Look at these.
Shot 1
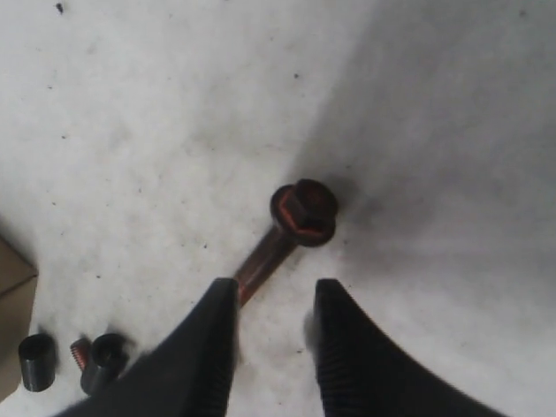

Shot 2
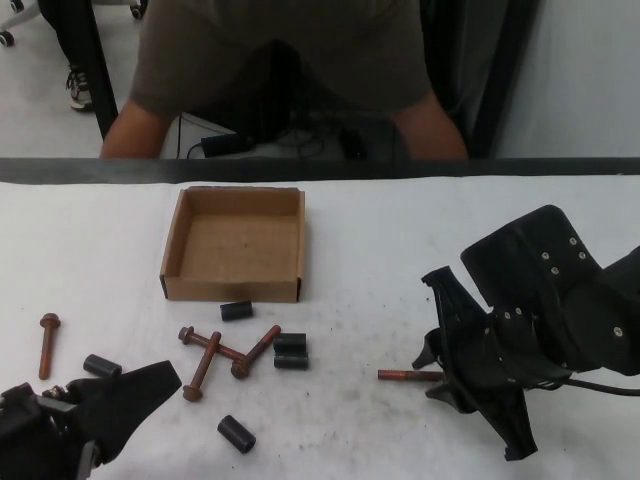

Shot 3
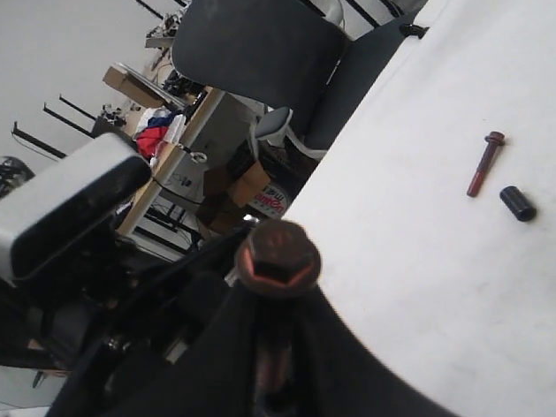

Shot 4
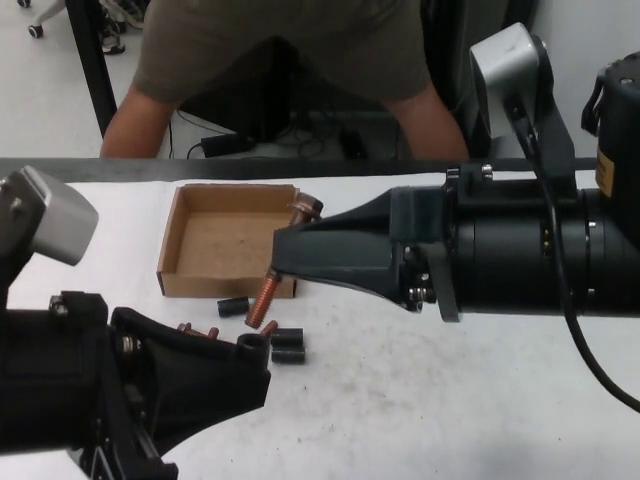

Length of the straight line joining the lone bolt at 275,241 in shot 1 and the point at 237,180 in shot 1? 2.4 cm
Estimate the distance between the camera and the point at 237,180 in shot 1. 14.3 cm
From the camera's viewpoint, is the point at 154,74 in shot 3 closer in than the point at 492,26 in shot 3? No
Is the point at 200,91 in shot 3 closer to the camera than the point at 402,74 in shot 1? No
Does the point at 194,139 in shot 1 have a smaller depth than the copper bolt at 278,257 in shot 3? No
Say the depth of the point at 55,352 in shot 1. 26.5 cm
